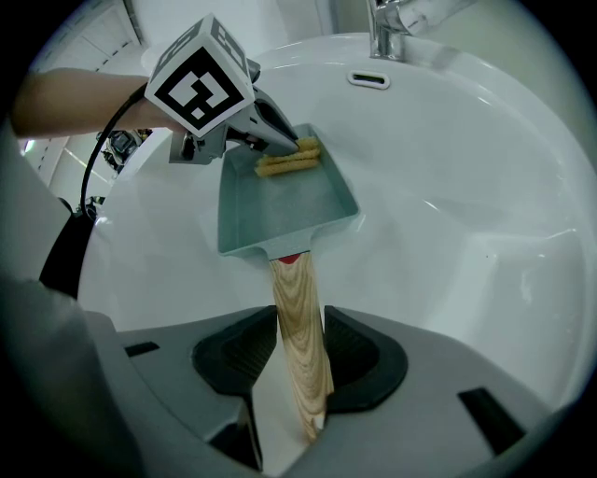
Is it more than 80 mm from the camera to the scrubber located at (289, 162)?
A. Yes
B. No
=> A.
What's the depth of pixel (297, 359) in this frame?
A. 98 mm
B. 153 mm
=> A.
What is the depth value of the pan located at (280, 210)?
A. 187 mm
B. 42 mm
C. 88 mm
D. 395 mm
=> A.
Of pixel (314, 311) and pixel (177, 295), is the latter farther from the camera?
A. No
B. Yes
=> B.
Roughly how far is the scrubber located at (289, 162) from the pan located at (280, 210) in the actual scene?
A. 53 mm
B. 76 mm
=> B.
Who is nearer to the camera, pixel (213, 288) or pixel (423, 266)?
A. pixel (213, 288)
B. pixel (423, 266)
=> B.
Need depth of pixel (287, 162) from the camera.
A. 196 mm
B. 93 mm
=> A.
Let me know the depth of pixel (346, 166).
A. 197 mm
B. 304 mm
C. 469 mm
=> A.
